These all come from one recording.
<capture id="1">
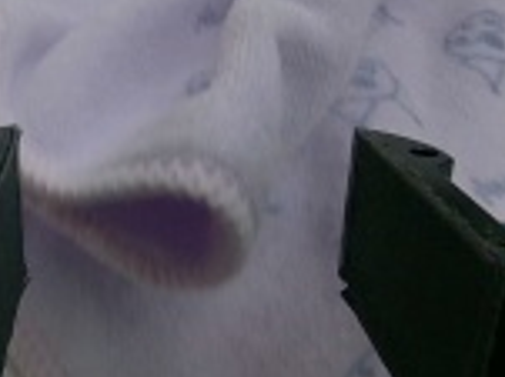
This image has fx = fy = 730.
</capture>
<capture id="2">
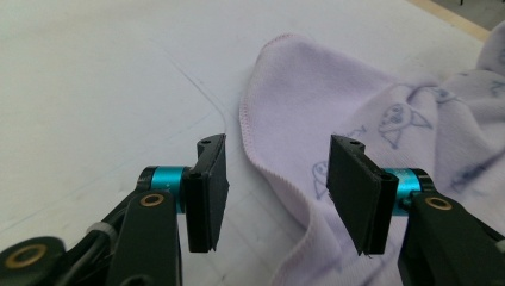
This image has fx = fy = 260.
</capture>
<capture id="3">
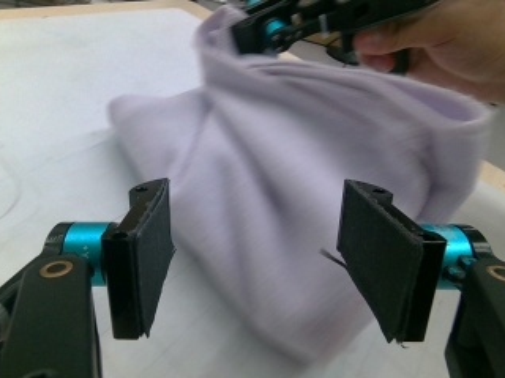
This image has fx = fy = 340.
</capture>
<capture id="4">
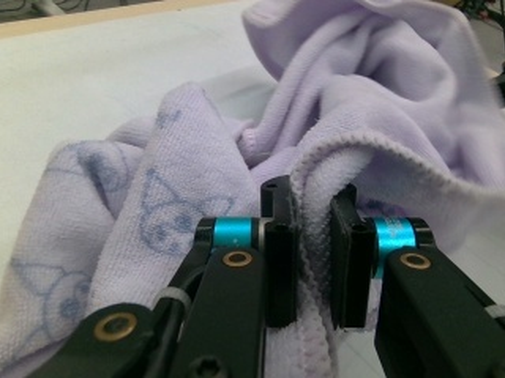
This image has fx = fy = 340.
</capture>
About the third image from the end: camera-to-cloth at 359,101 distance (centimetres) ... 19.3
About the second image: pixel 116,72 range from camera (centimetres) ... 18.3
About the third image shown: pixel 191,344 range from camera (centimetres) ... 15.2
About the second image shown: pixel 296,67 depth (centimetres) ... 18.1
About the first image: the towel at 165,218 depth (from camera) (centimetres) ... 10.6
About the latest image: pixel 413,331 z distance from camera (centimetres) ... 5.9
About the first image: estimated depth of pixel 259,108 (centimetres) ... 11.9
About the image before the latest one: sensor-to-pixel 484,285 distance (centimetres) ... 6.7
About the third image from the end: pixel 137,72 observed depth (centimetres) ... 18.6
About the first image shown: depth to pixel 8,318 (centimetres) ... 8.5
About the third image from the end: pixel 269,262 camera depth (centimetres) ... 12.6
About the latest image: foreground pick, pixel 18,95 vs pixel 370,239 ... pixel 370,239
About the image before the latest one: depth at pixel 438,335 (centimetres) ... 20.1
